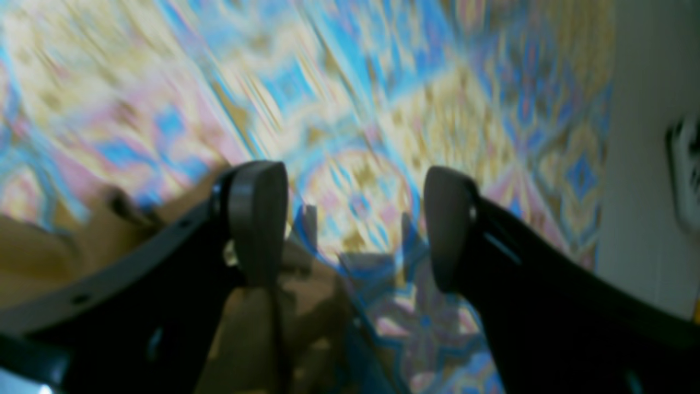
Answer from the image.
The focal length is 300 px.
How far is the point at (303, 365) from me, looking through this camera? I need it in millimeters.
Somewhere near 188 millimeters.
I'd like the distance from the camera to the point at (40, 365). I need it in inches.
Somewhere near 1.6 inches.
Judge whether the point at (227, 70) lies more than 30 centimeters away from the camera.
no
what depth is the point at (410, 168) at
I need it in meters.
It's 0.217 meters away.
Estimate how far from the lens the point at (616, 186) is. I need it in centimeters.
Close to 26.9 centimeters.
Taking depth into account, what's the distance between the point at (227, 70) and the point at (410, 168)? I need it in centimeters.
About 13.8 centimeters apart.
